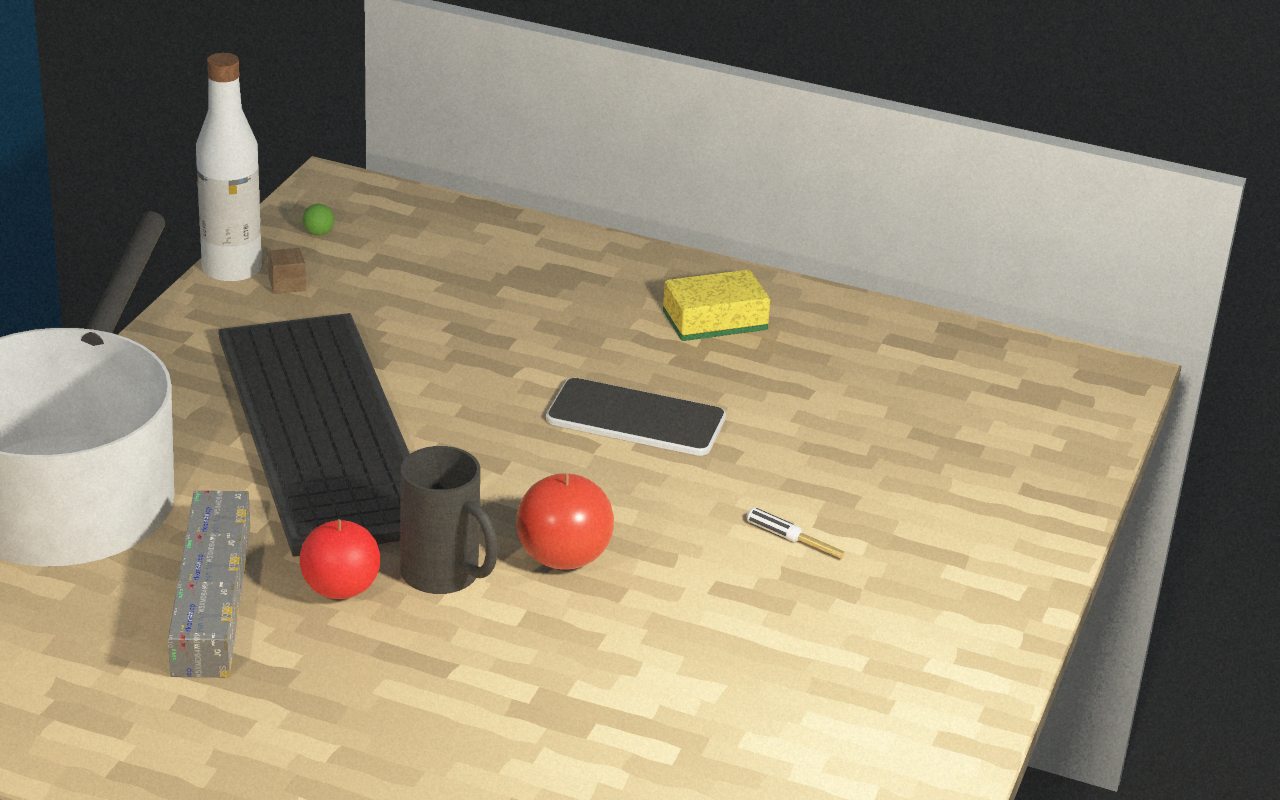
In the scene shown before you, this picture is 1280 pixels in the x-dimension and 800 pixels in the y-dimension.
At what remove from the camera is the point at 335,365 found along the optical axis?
7.894 ft

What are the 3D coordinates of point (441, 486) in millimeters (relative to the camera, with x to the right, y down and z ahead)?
(-169, 74, 2168)

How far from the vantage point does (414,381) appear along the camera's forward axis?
95.32 inches

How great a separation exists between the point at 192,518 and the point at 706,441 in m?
0.48

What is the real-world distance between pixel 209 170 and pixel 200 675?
2.075 ft

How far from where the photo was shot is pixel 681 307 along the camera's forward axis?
249.0 cm

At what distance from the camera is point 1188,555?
3.42 metres

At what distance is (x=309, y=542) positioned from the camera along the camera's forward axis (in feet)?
6.95

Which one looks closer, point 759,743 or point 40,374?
point 759,743

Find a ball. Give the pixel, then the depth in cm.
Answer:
(318, 219), 261.8 cm

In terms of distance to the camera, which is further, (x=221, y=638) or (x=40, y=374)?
(x=40, y=374)

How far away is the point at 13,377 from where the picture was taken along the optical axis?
2.26 metres

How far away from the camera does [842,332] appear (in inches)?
99.77

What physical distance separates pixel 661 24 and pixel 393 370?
2.38 m

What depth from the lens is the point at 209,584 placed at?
2084 millimetres

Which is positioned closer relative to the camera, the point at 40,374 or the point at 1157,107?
the point at 40,374

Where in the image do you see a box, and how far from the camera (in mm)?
[209, 585], 2082 mm

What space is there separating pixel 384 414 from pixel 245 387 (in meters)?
0.14

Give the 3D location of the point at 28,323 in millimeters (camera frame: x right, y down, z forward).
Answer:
(-868, -109, 3614)
